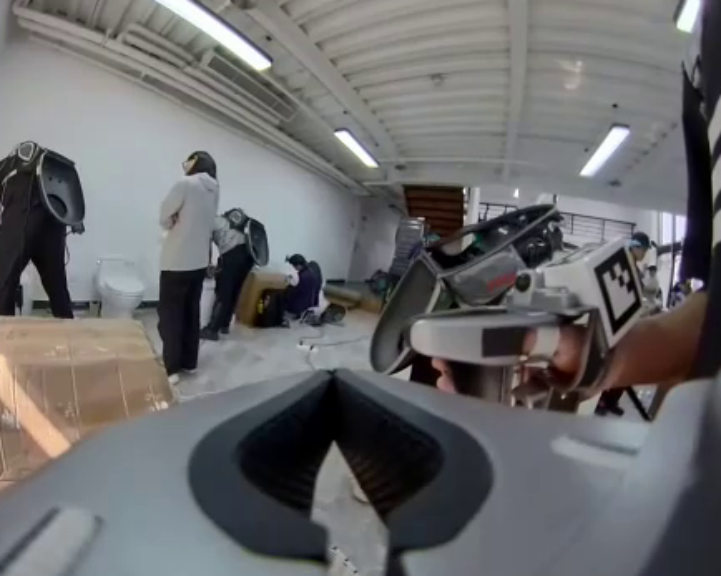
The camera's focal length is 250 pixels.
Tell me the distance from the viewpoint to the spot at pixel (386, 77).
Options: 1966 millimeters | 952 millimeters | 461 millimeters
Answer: 1966 millimeters
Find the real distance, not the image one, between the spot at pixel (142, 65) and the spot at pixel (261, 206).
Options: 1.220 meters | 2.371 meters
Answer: 2.371 meters
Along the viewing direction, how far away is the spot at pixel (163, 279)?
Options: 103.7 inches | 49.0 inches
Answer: 49.0 inches
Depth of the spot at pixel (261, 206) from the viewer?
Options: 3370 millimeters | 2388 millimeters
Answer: 3370 millimeters
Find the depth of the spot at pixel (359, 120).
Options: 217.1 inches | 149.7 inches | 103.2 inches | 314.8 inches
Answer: 103.2 inches
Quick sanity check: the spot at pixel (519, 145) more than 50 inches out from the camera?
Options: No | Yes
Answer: Yes
